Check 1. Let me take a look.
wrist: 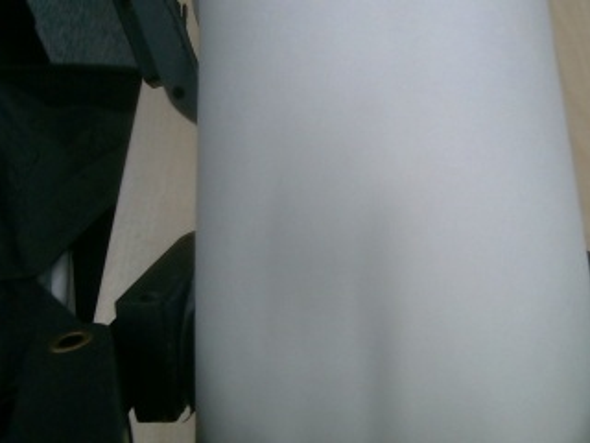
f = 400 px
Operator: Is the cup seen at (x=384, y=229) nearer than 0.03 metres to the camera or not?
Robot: No.
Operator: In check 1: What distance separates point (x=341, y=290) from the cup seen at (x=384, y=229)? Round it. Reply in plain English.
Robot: Around 0.01 metres, point to point.
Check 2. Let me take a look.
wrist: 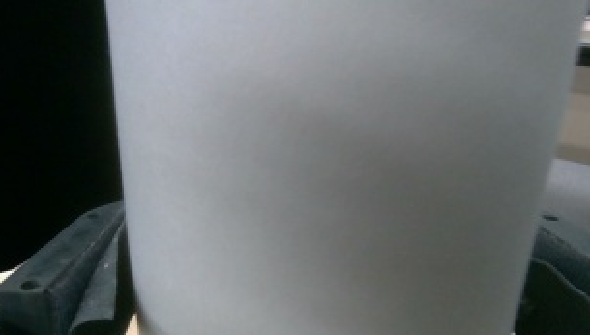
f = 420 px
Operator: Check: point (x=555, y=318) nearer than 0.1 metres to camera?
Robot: Yes.
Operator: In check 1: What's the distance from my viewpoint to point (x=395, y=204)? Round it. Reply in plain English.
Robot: Somewhere near 0.06 metres.
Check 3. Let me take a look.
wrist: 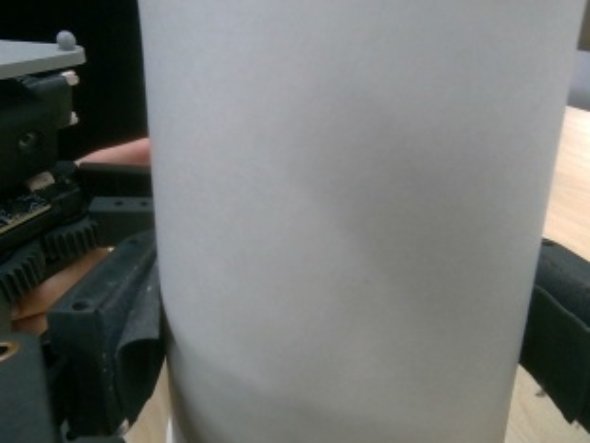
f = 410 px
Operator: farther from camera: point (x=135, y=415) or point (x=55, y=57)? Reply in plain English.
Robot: It's point (x=55, y=57).
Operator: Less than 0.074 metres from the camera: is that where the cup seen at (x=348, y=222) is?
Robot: Yes.
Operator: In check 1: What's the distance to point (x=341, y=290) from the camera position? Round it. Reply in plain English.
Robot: It's about 0.06 metres away.
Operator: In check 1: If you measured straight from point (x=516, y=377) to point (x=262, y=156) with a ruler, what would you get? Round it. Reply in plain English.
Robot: Somewhere around 0.05 metres.
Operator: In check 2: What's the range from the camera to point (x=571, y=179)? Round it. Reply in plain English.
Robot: Around 1.79 metres.
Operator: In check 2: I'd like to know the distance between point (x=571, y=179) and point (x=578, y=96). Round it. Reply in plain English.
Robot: Roughly 0.64 metres.
